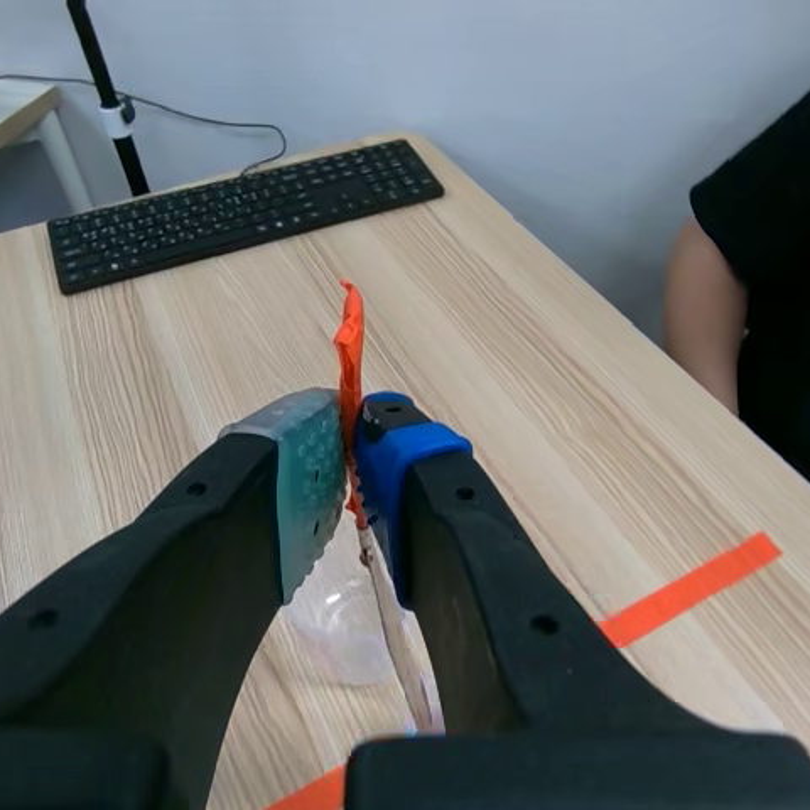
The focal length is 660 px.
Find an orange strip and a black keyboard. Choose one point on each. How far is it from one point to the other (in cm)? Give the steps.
Orange strip: at (755, 552), depth ≈ 46.3 cm
Black keyboard: at (152, 235), depth ≈ 68.6 cm
Gap in the image plane ≈ 58.6 cm
Depth gap = 68.6 - 46.3 = 22.3 cm
Straight-line distance = sqrt(gap in the image plane^2 + depth gap^2) = sqrt(58.6^2 + 22.3^2) = 62.7 cm
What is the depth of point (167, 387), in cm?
56.7
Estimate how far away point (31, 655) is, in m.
0.06
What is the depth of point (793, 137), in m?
0.58
